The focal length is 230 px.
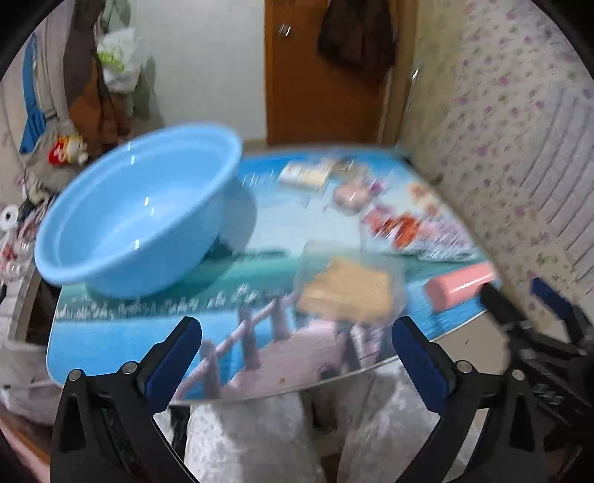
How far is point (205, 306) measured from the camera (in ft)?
0.622

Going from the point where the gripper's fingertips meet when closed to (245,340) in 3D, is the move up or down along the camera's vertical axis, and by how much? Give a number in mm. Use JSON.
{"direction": "down", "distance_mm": 35}

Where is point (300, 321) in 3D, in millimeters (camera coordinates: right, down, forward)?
(4, 57, 184)

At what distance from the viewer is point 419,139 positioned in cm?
134.5

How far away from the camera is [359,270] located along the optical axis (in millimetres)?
212

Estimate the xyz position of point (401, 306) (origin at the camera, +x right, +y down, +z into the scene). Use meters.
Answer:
(0.097, 0.050, 0.193)

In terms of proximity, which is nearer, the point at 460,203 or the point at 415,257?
the point at 415,257

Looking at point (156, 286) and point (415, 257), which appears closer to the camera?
point (156, 286)

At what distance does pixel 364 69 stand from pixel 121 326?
177.6cm

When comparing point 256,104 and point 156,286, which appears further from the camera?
point 256,104

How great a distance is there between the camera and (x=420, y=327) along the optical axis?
0.586ft

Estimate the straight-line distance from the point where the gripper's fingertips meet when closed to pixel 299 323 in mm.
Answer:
58

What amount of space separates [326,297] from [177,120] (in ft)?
5.433

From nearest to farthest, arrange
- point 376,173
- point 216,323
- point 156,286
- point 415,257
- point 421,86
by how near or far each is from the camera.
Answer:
point 156,286 → point 216,323 → point 415,257 → point 376,173 → point 421,86

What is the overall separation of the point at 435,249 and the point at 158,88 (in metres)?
1.703

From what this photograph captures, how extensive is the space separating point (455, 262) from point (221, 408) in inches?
12.34

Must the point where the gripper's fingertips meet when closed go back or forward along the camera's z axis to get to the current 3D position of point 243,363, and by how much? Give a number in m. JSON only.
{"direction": "forward", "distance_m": 0.028}

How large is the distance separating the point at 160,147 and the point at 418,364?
1.167 ft

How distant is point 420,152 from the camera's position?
1374 millimetres

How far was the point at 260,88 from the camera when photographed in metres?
1.211

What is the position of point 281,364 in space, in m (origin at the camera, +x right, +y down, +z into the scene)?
(-0.011, 0.085, 0.160)

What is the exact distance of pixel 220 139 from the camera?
0.237m

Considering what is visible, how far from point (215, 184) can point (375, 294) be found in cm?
15.8

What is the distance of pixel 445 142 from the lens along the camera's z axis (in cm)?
110.4

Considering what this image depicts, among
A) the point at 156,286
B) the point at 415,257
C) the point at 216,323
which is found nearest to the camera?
the point at 156,286

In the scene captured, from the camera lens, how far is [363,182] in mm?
324

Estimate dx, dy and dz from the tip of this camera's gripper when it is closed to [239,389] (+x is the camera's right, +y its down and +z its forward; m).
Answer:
(-0.042, 0.067, 0.014)
